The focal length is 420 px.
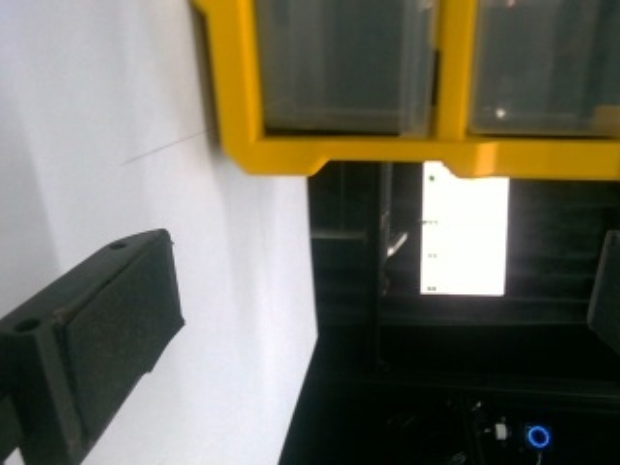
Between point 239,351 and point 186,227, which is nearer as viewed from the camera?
point 186,227

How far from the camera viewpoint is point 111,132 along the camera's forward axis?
0.139 m

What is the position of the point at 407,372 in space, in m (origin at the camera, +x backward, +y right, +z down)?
(-1.349, 0.322, 0.460)

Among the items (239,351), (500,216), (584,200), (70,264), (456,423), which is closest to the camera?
(70,264)

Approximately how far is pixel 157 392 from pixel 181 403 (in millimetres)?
23

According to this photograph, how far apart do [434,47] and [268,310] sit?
21.4 cm

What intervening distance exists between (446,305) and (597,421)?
679mm

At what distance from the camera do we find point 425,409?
1.324m

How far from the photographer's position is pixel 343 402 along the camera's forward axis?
1.365 m

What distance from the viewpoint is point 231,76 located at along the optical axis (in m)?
0.188

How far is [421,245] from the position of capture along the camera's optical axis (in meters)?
1.686

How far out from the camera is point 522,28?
0.166m

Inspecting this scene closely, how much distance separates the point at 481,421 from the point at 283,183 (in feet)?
3.913

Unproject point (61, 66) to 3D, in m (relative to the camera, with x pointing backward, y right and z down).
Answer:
(-0.118, -0.066, -0.044)

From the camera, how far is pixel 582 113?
173 mm

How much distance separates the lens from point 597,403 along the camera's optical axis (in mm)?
1189

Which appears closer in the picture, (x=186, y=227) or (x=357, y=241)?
(x=186, y=227)

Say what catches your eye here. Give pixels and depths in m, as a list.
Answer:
- white table (84, 124): 0.128 m
